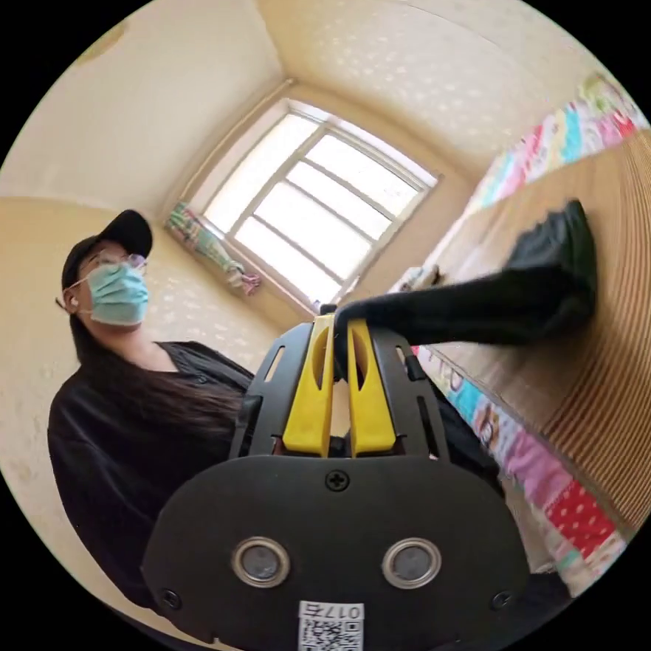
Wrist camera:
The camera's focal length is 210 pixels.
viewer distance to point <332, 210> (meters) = 1.84
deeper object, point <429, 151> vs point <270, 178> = point <270, 178>
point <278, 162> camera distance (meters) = 1.79
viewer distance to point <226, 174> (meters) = 1.82
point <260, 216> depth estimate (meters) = 1.94
